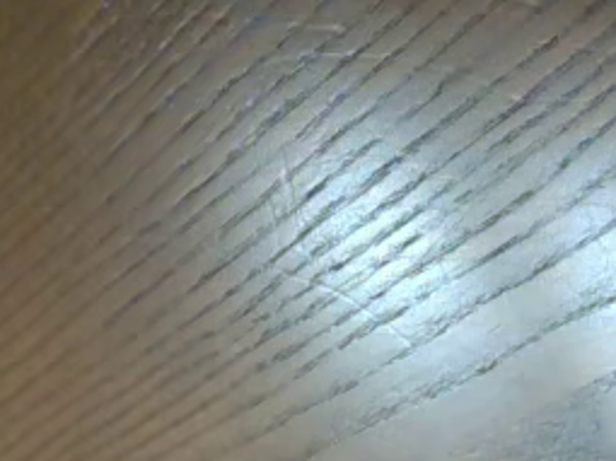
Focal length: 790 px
How far away does the point at <295, 433> sit from the point where this was shot?
~7 inches
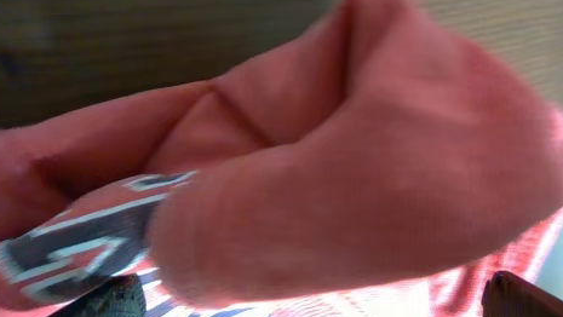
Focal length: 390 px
How far away does the point at <327, 69> sit from the point where this was shot?
~4 inches
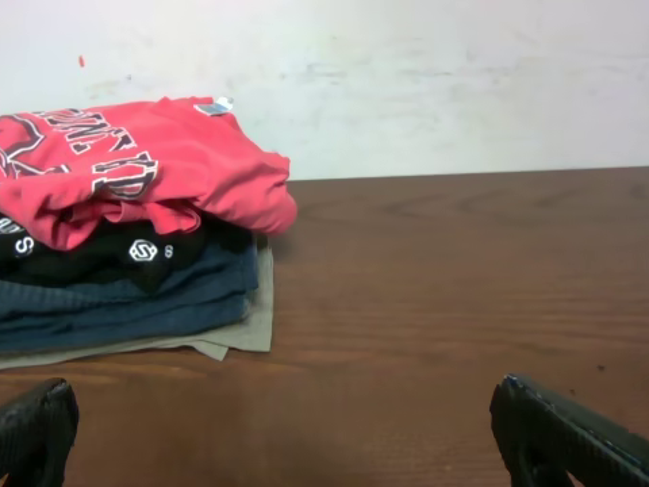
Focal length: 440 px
How far away does the point at <93, 351> sit from the point where this was shot?
~12 inches
